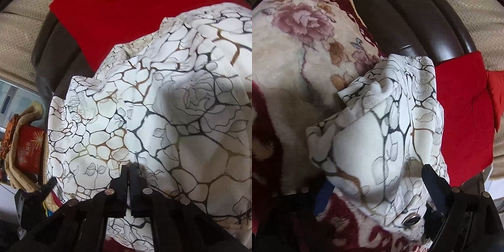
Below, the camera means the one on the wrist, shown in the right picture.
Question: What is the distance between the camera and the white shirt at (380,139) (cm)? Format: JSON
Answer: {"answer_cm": 9.7}

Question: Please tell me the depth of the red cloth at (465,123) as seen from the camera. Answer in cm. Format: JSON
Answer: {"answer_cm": 49.6}

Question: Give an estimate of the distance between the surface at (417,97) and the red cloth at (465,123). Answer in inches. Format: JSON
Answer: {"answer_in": 20.3}

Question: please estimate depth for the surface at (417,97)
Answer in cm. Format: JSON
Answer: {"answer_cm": 16.4}

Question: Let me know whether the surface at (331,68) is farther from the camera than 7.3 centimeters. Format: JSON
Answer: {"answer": true}

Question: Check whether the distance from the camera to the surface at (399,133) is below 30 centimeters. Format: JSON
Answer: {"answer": true}

